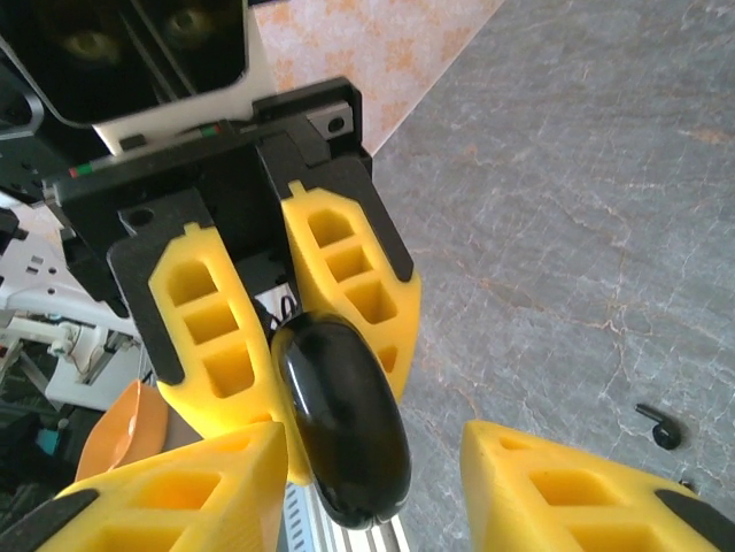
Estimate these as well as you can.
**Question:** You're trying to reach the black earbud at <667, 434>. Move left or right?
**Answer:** right

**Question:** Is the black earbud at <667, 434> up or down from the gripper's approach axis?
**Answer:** down

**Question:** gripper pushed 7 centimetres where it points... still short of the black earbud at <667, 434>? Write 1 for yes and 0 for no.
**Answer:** 1

